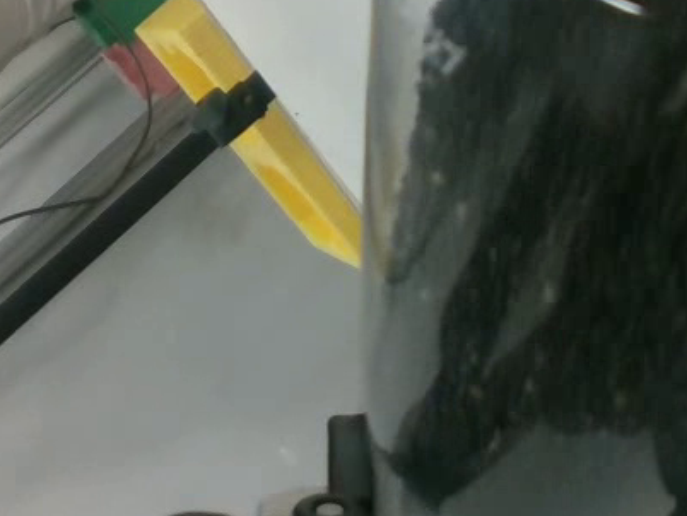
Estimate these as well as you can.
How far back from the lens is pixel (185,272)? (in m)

It's about 1.50 metres away.

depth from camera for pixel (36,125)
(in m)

Pixel (36,125) sits about 2.43 metres away.

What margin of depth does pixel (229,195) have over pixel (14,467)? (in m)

0.26 metres behind.

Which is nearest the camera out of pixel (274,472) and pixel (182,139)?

Pixel (182,139) sits closer.

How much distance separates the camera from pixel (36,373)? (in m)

Looks like 1.48 metres.

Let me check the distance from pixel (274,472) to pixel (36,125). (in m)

About 1.57 metres apart.

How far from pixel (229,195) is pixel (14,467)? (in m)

I'd say 0.52 metres.

